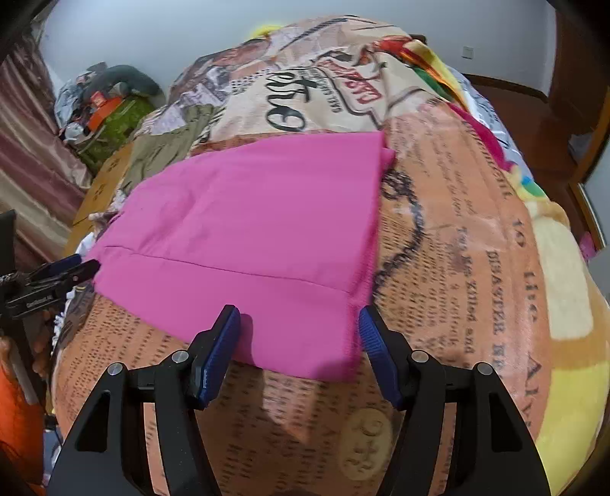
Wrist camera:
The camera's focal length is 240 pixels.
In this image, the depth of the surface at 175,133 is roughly 45.0 cm.
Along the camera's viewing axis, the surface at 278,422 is 8.9 cm out.
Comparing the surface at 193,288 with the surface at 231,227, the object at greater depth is the surface at 231,227.
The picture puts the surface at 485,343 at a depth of 11.1 cm.
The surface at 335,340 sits 10.8 cm from the camera.
